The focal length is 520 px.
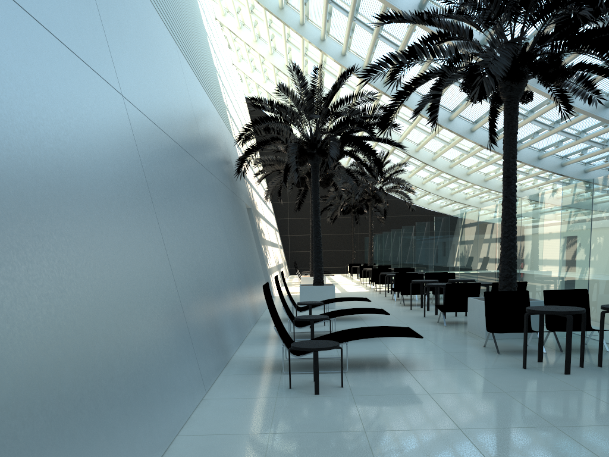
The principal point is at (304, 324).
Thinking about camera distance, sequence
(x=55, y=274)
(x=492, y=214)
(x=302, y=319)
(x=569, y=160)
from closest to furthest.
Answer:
1. (x=55, y=274)
2. (x=302, y=319)
3. (x=492, y=214)
4. (x=569, y=160)

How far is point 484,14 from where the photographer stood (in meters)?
8.29

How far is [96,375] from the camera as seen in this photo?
3.24m

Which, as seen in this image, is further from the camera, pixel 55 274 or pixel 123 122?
pixel 123 122

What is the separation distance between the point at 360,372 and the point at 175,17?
351 inches

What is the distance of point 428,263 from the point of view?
2000 centimetres

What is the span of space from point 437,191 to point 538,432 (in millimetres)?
30096

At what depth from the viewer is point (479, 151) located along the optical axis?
866 inches

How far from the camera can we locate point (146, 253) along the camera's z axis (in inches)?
192

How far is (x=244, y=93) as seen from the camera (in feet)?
122

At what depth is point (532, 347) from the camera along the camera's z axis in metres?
8.07

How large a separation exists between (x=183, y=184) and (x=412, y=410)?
4652 millimetres

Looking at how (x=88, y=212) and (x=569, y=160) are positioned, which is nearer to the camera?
(x=88, y=212)

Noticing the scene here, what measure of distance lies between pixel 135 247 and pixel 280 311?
9.59 meters

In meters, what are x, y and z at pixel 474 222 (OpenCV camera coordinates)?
(4.66, -2.80, 14.22)

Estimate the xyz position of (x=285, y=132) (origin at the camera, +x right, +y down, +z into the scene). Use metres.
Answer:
(-0.52, -5.13, 13.86)

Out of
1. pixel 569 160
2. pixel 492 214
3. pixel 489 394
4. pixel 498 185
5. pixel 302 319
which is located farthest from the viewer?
pixel 498 185

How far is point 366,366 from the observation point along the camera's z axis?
704 cm

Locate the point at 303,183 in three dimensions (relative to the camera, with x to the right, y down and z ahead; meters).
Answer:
(-0.06, -5.47, 20.06)

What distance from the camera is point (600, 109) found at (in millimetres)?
14197

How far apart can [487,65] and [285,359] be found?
5051 mm

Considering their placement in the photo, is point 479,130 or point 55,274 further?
point 479,130

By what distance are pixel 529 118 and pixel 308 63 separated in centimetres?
1168
